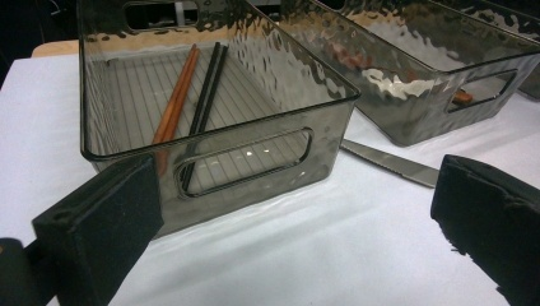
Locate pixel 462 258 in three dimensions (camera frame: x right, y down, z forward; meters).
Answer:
(0.127, 0.069, 0.181)

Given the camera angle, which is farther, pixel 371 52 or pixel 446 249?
pixel 371 52

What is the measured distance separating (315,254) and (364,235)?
0.127 feet

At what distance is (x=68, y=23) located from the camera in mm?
1366

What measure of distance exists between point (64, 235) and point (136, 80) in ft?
0.944

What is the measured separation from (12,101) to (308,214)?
0.303 m

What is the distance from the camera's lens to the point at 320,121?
0.168 m

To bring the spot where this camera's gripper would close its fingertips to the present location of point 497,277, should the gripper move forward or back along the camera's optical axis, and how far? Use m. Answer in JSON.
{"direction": "back", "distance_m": 0.050}

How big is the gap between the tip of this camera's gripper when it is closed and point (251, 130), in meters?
0.042

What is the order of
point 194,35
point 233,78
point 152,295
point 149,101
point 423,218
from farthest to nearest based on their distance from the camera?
point 194,35 > point 233,78 > point 149,101 > point 423,218 > point 152,295

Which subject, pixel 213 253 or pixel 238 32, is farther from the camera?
pixel 238 32

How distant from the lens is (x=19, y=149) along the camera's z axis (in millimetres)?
224

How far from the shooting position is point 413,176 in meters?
0.224

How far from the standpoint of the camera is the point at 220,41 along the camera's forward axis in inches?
14.55

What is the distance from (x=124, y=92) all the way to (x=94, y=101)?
128 mm

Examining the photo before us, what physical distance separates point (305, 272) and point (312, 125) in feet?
0.291

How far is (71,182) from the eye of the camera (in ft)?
0.668

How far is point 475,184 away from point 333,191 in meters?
0.147

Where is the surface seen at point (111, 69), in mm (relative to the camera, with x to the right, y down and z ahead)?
(-182, -96, 315)

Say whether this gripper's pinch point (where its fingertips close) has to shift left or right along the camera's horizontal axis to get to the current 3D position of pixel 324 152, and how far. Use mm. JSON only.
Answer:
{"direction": "right", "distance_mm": 28}

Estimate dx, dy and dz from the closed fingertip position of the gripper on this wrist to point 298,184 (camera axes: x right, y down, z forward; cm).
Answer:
(1.2, 1.5, 9.4)

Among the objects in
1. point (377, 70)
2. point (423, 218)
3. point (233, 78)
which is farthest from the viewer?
point (233, 78)

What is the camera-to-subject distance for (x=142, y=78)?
1.001 ft

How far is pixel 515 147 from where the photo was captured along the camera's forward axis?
0.268 meters

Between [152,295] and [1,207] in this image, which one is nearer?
[152,295]

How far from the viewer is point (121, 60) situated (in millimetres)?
330

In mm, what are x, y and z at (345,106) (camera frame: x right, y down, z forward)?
(46, -29, 170)
